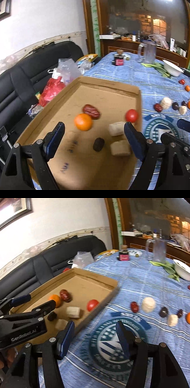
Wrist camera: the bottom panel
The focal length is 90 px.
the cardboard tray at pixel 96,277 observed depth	29 centimetres
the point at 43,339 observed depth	16 centimetres
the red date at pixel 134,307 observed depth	19 centimetres
